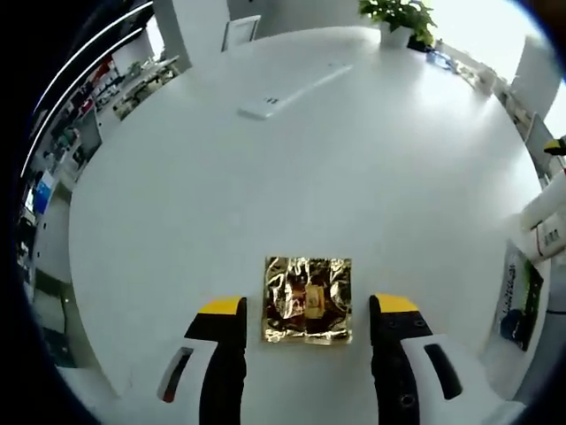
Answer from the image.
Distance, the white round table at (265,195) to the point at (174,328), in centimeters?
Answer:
~14 cm
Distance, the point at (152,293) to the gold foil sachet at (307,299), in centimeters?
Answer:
~14 cm
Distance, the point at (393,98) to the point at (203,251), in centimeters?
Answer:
~33 cm
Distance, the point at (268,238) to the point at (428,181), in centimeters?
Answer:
~17 cm
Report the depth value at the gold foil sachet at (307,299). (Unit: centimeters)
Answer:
~12 cm
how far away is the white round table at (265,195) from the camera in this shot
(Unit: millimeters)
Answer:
~159 mm
